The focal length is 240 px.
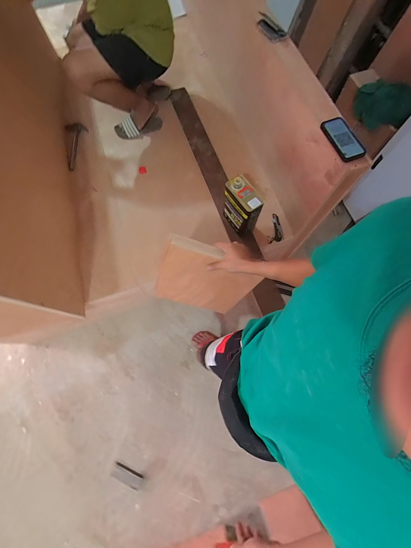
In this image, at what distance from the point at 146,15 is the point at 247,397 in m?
1.393

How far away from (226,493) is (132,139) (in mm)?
1967

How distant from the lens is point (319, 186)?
34.95 inches

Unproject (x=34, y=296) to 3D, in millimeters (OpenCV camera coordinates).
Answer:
(-684, 92, 963)

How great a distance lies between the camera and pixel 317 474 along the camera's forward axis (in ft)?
0.804

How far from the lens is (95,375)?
1.401m

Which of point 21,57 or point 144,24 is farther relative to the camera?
point 21,57

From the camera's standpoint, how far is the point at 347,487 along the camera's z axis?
0.706 feet

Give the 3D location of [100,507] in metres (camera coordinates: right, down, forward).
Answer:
(-0.537, 1.194, 1.226)

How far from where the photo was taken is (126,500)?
1.232 meters

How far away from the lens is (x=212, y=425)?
1.326 metres

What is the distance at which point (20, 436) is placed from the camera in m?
1.313

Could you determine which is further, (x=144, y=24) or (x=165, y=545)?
(x=165, y=545)

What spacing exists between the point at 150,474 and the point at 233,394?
1.103 m

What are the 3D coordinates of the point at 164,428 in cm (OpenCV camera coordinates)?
(-22.9, 86.1, 133.7)

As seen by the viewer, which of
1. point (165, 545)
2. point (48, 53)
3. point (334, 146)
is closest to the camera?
point (334, 146)

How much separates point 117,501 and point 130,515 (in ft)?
0.303

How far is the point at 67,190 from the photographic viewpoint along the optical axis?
3.701 feet

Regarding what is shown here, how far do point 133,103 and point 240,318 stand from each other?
4.268ft

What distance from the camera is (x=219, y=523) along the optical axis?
120.0 cm

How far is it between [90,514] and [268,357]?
5.016ft

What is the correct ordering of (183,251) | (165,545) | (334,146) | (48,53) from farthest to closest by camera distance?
(48,53), (165,545), (334,146), (183,251)

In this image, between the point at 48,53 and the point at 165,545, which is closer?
the point at 165,545
